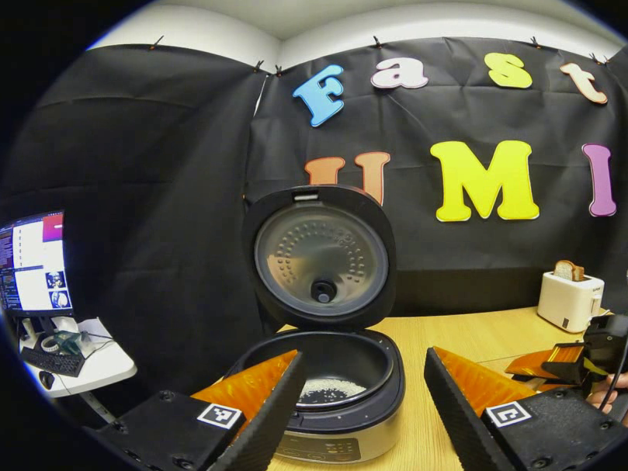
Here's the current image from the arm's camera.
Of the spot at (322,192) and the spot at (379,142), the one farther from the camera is the spot at (379,142).
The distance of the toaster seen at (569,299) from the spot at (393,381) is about 53 cm.
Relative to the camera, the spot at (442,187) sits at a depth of 65 cm.
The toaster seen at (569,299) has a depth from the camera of 32 cm.
